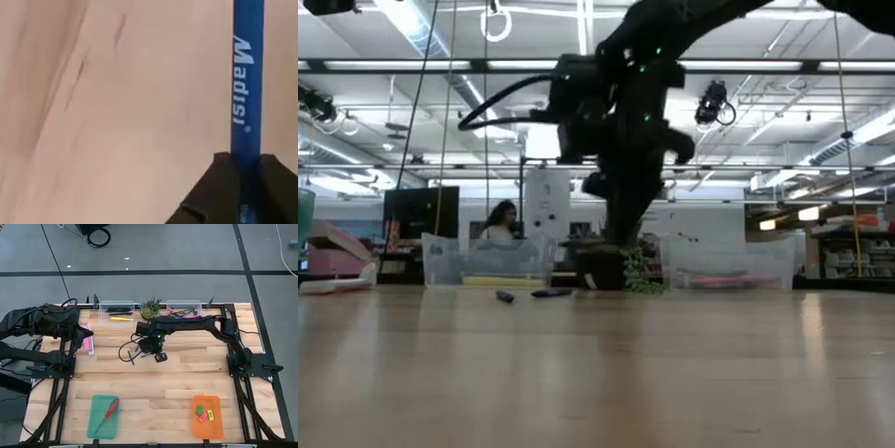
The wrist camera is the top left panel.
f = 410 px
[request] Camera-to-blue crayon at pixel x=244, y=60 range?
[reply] 0.093 metres.
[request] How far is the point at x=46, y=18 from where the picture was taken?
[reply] 0.172 metres.
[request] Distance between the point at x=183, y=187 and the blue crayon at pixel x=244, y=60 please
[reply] 0.088 metres.
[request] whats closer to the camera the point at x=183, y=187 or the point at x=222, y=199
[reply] The point at x=222, y=199.
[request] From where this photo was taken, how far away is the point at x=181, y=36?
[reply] 0.160 metres.
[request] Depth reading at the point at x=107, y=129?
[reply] 0.173 metres.
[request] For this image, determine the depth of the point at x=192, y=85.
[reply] 0.162 metres.
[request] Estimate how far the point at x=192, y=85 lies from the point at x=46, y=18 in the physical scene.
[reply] 0.065 metres.
